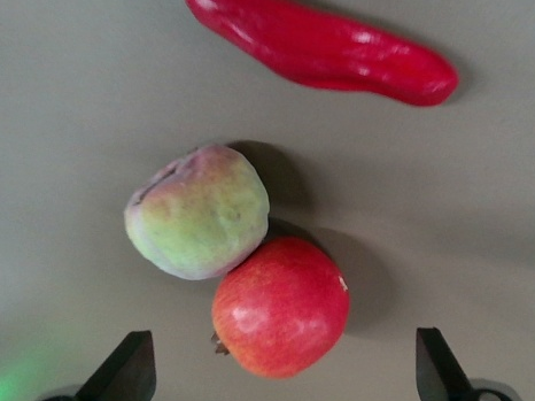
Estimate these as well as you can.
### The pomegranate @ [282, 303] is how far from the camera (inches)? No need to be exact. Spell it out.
nine inches

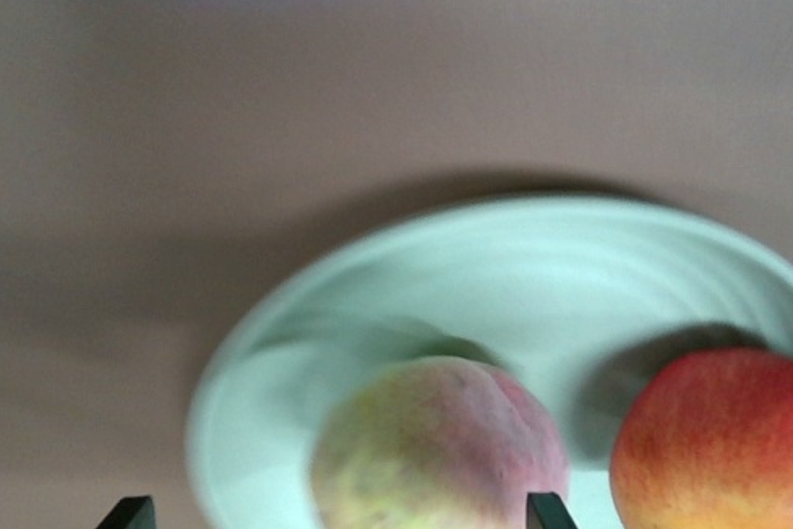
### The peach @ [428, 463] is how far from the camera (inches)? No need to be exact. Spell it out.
seven inches

